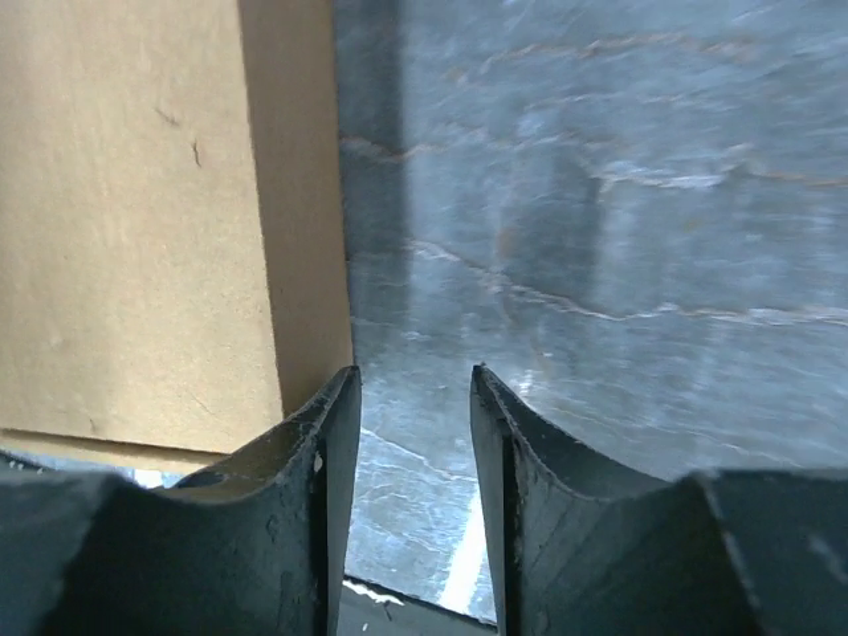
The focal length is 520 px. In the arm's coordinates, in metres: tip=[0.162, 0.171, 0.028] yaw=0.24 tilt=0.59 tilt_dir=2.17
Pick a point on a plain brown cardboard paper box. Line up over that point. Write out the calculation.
Plain brown cardboard paper box: pixel (175, 314)
Going straight down, the gripper lands at: (429, 353)
Gap right in the picture ≈ -0.049 m
Gap up in the picture ≈ 0.027 m
Picture right, in the arm's axes = (cos(yaw), sin(yaw)) = (cos(0.24), sin(0.24)) = (0.971, 0.238)
Picture up, in the arm's axes = (-sin(yaw), cos(yaw)) = (-0.238, 0.971)
Move = gap right · picture right + gap up · picture up = -0.049 · (0.971, 0.238) + 0.027 · (-0.238, 0.971) = (-0.054, 0.015) m
New position = tip + move = (0.162, 0.171) + (-0.054, 0.015) = (0.108, 0.186) m
Length of the move = √((-0.054)² + 0.015²) = 0.056 m
Lined up to begin with (within 0.02 m)? 0.056 ≥ 0.02, so no
